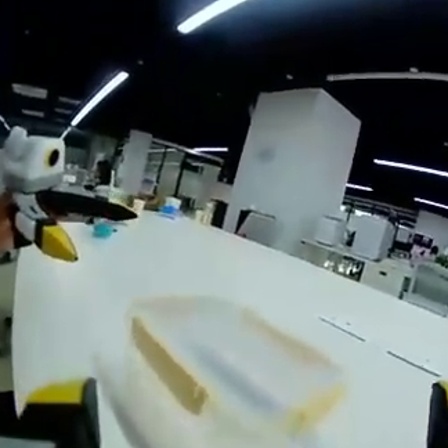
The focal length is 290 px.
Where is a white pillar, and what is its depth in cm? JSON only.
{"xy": [295, 162], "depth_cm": 323.7}
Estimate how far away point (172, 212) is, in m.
1.86
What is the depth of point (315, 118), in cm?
309.5
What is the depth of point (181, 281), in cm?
63.4
